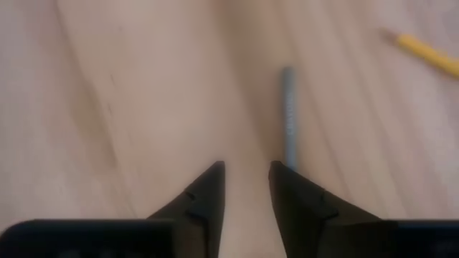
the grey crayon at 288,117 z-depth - 18.3 centimeters.
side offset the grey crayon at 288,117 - 3.7 centimeters to the right.
